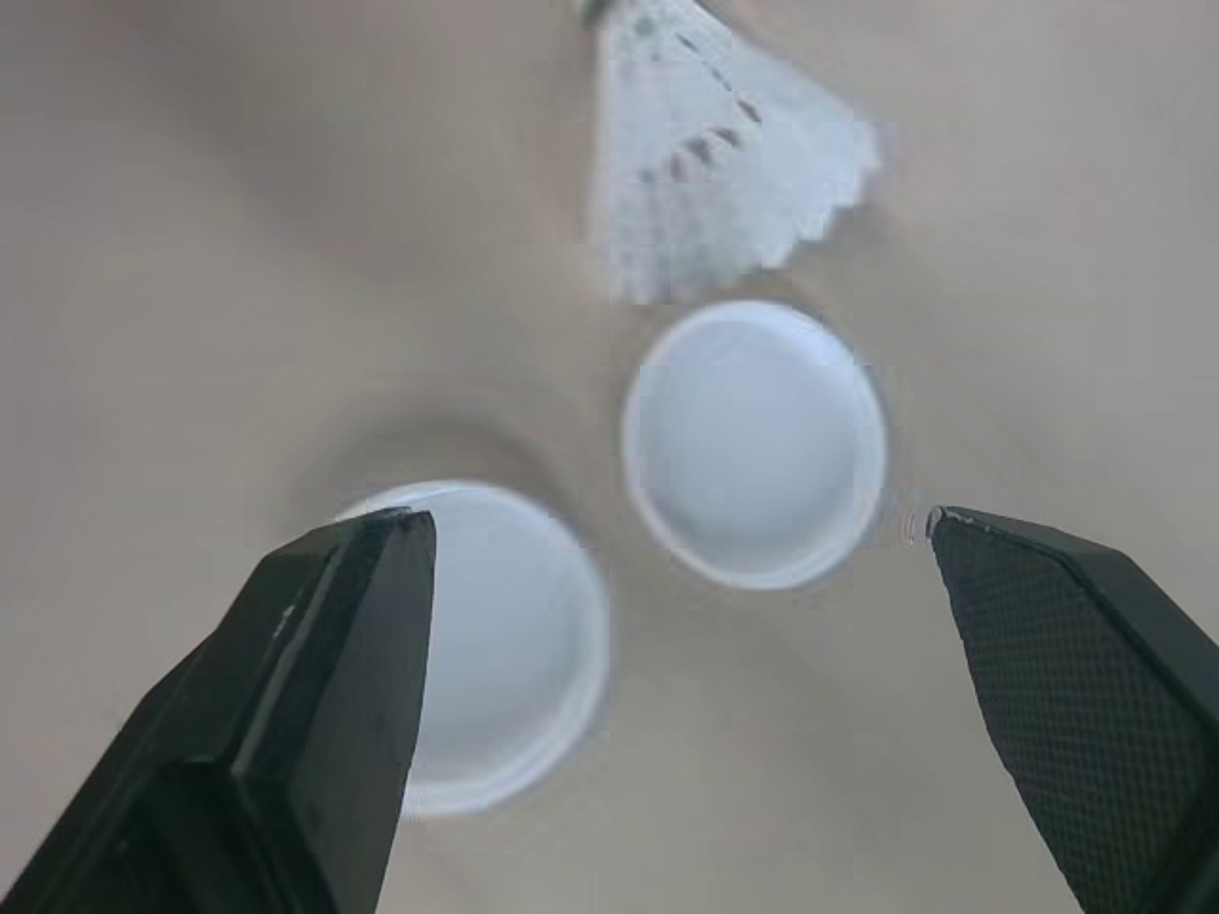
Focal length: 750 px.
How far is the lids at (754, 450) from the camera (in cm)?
18.5
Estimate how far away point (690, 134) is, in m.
0.182
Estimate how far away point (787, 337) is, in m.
0.189
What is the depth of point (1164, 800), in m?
0.061
